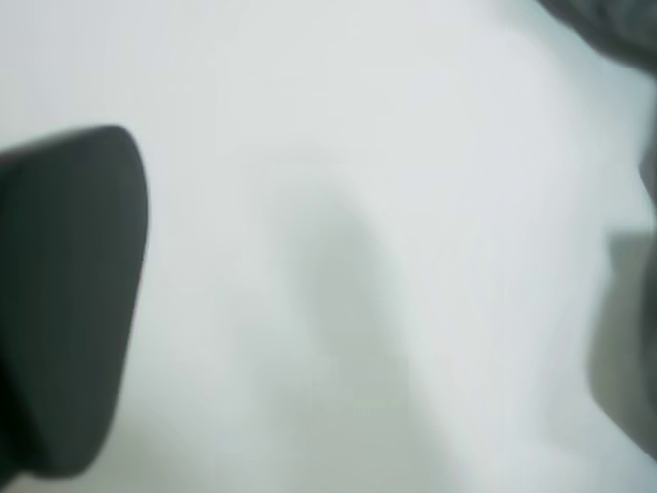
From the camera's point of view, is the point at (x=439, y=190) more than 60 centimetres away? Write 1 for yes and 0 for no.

0

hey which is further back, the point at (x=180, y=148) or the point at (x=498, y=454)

the point at (x=180, y=148)

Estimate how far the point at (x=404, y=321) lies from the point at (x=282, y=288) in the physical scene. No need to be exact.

4 centimetres

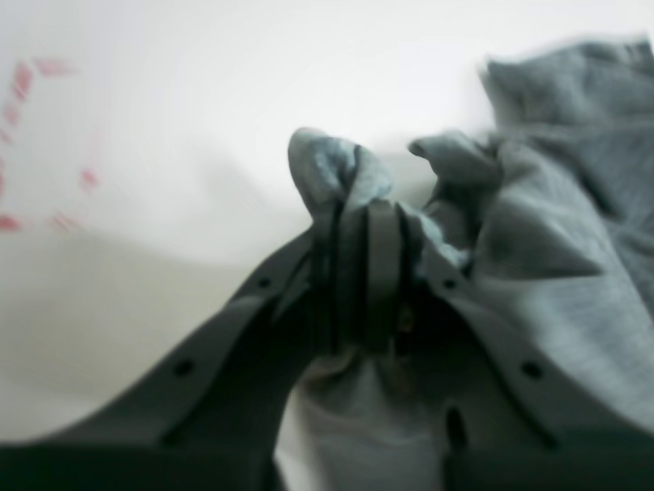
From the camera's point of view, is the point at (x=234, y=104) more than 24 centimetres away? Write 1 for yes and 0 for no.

1

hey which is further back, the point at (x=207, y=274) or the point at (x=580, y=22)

the point at (x=580, y=22)

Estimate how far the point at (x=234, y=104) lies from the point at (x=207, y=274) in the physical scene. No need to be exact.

16 centimetres

